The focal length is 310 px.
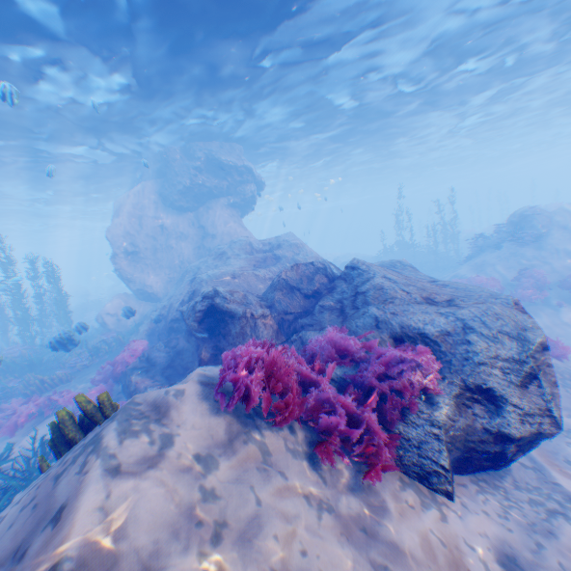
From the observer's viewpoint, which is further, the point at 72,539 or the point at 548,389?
the point at 548,389

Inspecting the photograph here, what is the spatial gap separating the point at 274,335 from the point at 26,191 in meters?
30.0

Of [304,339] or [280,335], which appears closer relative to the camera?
[304,339]

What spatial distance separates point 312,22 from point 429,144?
84.2ft

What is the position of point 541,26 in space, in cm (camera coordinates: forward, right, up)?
(1382, 1168, 1183)

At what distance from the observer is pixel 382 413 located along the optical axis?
4.53m

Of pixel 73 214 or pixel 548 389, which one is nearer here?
pixel 548 389

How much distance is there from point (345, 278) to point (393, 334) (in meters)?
3.24

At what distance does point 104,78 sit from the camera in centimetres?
1255

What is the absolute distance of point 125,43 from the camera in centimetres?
1078

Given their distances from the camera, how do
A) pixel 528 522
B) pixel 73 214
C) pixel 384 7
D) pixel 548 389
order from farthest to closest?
pixel 73 214, pixel 384 7, pixel 548 389, pixel 528 522

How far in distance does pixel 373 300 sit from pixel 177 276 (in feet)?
52.5

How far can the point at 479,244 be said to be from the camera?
73.5 feet

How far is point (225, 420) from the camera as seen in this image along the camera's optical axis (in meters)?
3.60

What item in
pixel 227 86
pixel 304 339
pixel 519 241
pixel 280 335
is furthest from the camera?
pixel 519 241

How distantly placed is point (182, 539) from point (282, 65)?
53.5 feet

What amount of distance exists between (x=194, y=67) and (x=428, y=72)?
1242cm

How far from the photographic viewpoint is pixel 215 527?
252cm

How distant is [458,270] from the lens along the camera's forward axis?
20827 mm

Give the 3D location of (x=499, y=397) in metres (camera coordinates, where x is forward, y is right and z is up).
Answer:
(4.71, 3.23, -1.69)

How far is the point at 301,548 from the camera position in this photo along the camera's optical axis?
268 cm

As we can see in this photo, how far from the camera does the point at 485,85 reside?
63.4 feet

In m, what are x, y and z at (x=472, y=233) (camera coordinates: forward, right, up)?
(35.84, 21.74, 6.05)
